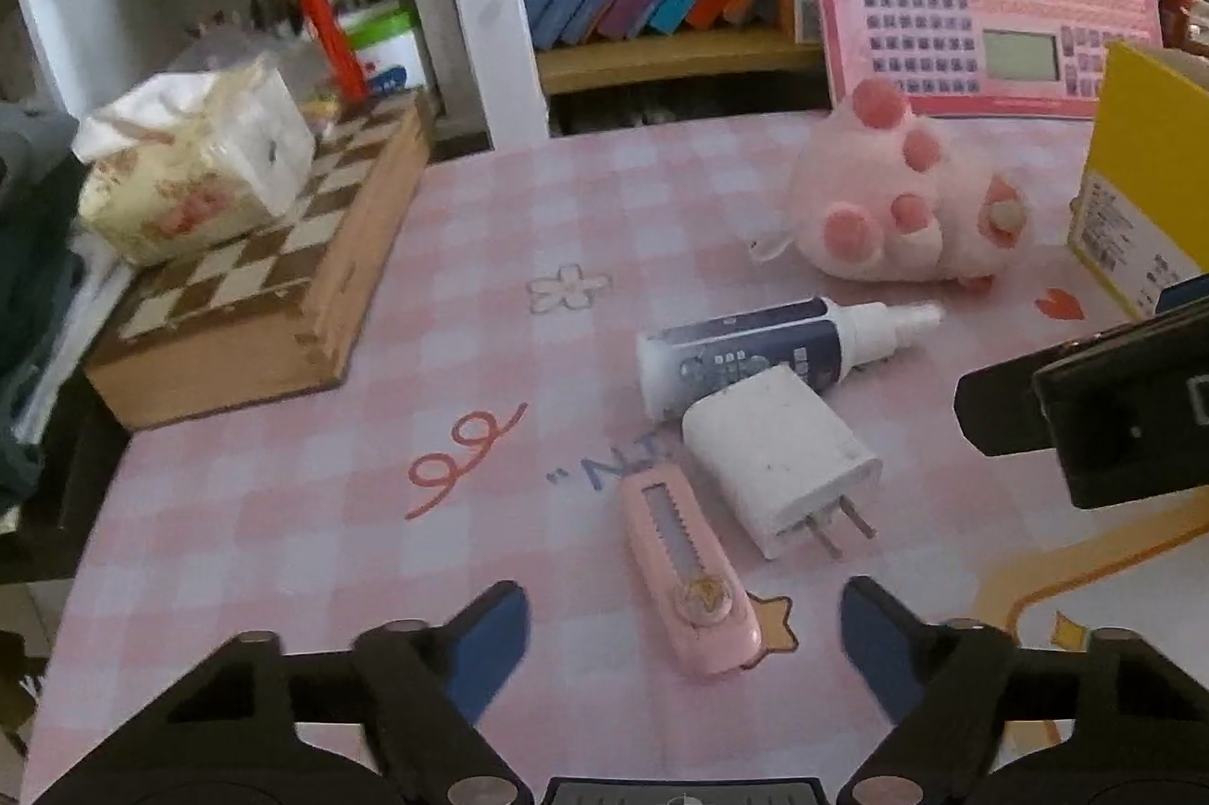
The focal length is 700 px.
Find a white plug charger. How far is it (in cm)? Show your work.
Position in the image: (791, 469)
Edge pixels: (734, 384), (832, 522)
Apparent span = √((832 - 734)² + (522 - 384)²) = 169 px
Actual span ≈ 5.4 cm
Distance from the camera = focal length × actual span / apparent span = 700 × 5.4 / 169 = 22.4 cm
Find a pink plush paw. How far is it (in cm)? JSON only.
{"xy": [878, 101], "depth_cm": 25.2}
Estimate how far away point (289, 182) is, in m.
0.313
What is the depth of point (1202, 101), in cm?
19.5
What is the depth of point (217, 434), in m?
0.271
